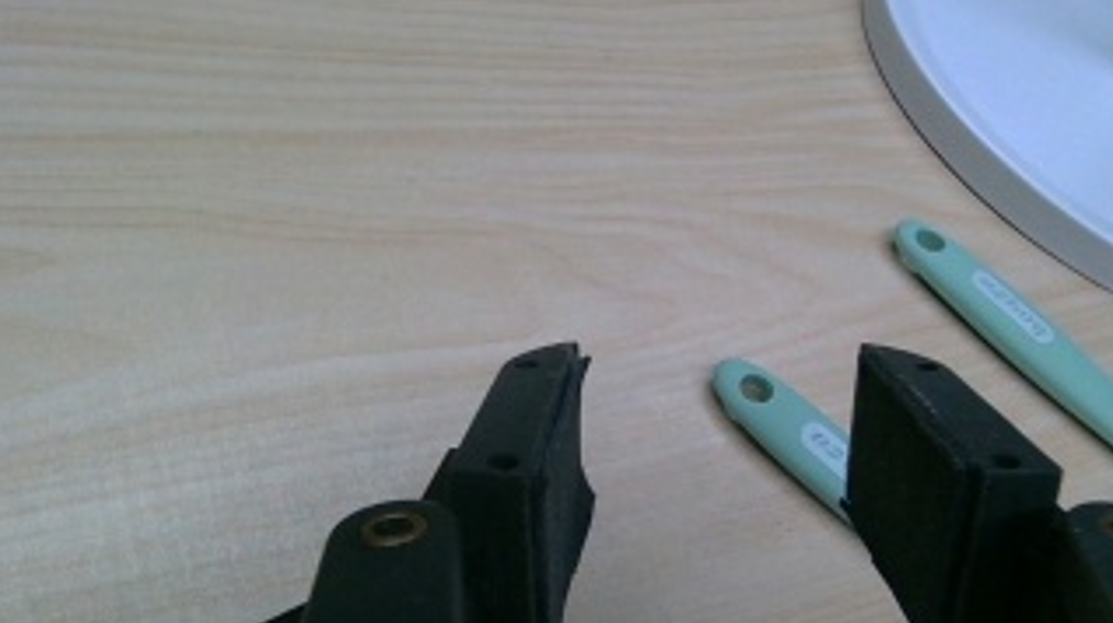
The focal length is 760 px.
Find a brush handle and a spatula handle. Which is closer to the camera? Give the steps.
Brush handle: at (785, 421), depth ≈ 15.1 cm
Spatula handle: at (1065, 365), depth ≈ 18.0 cm
Comparison: 15.1 < 18.0
Closer to the camera: brush handle
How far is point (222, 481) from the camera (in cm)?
12.3
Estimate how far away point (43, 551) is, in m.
0.112
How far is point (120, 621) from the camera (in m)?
0.110
